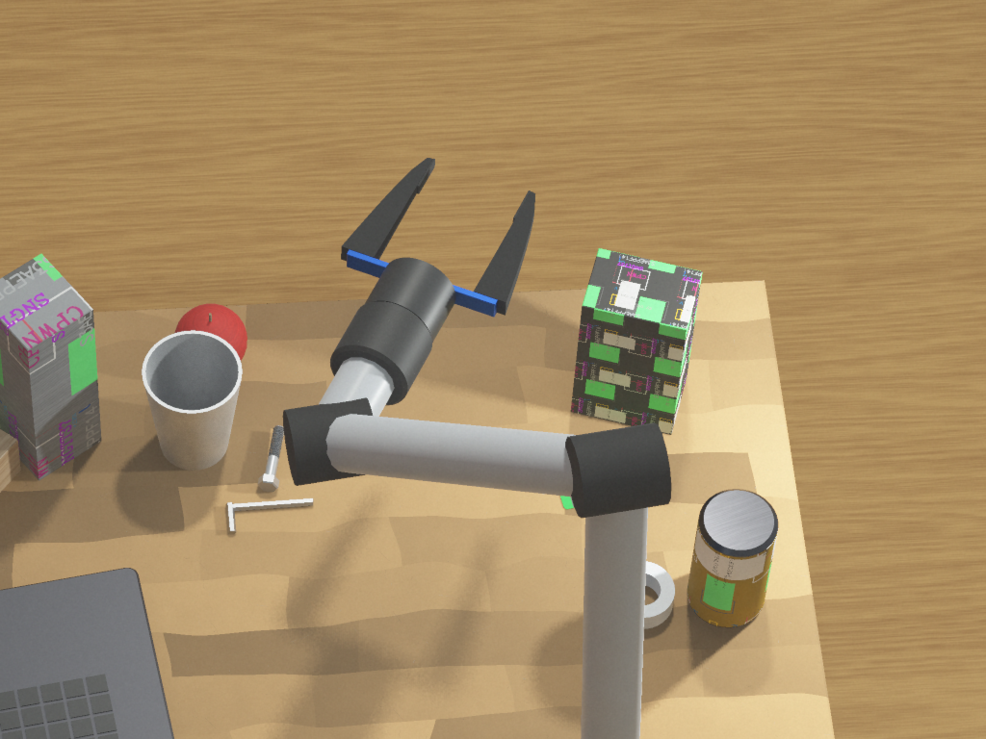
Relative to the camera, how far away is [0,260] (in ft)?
15.806

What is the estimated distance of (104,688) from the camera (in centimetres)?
342.0

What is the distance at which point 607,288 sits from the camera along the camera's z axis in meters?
3.486

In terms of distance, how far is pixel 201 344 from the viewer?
11.539 feet

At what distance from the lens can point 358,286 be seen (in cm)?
481.9

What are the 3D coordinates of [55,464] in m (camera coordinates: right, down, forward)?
(-0.374, 0.081, 3.544)

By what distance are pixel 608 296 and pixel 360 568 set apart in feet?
1.021

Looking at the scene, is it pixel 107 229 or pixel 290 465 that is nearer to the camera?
pixel 290 465

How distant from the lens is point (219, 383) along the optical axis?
139.55 inches

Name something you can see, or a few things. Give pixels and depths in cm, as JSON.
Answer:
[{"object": "cup", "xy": [193, 396], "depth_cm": 357.0}, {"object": "hex key", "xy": [260, 505], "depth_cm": 353.4}]

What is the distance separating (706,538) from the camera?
133.93 inches

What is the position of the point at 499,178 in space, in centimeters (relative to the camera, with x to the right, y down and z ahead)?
(0.7, -22.6, 491.5)

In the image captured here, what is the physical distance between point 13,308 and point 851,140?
5.849 feet

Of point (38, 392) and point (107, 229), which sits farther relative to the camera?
point (107, 229)

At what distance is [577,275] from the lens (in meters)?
4.841

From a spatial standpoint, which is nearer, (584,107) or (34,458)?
(34,458)

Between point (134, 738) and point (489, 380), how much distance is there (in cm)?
47.1

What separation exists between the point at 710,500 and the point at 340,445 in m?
0.400
